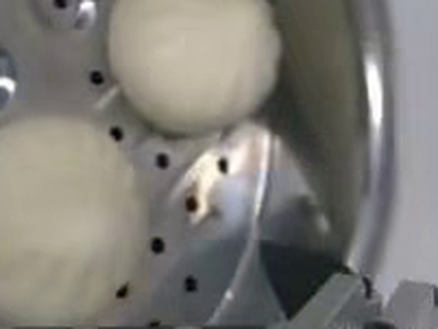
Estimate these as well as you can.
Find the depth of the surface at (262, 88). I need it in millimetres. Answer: 299mm
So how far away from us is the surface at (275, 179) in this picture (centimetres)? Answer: 32.1cm
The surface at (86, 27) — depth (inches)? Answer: 11.8in
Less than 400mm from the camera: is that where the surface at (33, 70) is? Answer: yes
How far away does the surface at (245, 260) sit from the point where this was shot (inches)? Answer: 12.6in
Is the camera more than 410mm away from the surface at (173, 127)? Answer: no
